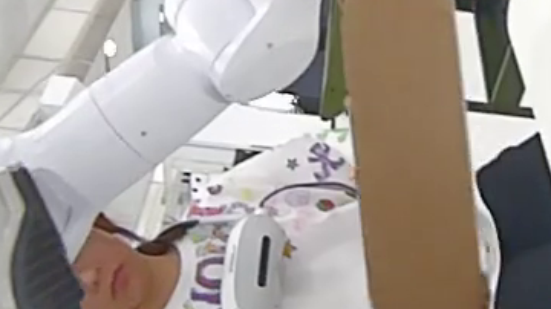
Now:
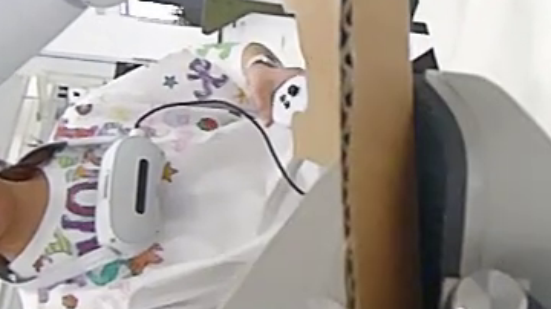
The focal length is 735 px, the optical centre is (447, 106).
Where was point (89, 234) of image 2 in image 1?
[215, 306]
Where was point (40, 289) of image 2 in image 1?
out of view
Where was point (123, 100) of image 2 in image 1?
[249, 181]
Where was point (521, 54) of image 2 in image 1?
out of view
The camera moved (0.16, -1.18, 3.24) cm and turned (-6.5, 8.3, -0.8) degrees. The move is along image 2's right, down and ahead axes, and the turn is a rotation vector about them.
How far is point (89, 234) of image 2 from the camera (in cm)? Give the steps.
Same point in image 1: (215, 306)
Lens distortion: too large to triangulate
Depth ≈ 96.1 cm
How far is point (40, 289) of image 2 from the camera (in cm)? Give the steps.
Same point in image 1: out of view, so can't triangulate
Depth ≈ 94.1 cm
